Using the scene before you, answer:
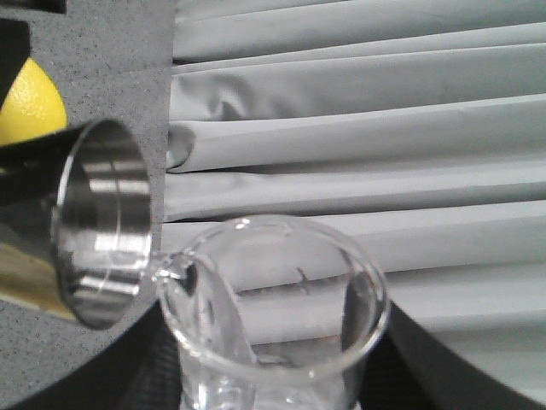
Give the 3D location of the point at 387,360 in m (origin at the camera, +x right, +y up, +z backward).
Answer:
(0.023, -0.033, -0.085)

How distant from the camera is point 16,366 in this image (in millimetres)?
350

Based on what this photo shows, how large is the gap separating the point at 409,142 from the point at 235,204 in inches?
11.28

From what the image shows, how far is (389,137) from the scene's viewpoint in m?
0.644

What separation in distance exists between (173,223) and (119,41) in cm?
27.5

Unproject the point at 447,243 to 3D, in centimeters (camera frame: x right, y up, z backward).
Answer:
(23.6, -6.6, -57.8)

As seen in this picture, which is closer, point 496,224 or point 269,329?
point 269,329

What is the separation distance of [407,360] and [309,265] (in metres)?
0.045

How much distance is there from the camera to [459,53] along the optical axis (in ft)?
2.139

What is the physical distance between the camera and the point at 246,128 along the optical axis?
67.3 centimetres

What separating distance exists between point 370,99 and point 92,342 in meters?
0.541

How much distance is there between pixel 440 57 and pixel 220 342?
25.82 inches

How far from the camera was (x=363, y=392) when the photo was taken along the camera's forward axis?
0.103m

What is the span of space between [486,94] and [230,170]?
1.414 feet

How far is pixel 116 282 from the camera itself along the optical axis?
0.107 meters

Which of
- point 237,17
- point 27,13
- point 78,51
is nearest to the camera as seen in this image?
point 27,13

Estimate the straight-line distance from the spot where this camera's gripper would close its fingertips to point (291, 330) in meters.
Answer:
0.016

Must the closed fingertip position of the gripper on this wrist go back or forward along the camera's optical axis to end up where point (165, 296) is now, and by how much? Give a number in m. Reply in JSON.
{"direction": "back", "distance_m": 0.019}

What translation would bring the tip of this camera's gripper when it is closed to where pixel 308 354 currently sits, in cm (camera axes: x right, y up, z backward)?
(0.9, -1.5, -0.7)

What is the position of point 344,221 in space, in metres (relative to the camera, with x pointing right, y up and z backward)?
(0.099, -0.037, -0.606)

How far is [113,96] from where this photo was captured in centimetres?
54.4

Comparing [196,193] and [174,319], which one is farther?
[196,193]

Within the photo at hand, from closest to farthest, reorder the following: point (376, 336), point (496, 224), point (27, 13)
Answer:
point (376, 336) < point (27, 13) < point (496, 224)

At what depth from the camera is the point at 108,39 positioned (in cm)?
54.4

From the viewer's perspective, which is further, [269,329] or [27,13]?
[27,13]

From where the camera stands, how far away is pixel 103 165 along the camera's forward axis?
0.104m

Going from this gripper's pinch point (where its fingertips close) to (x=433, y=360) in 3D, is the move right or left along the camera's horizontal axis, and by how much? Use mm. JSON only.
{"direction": "right", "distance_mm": 28}
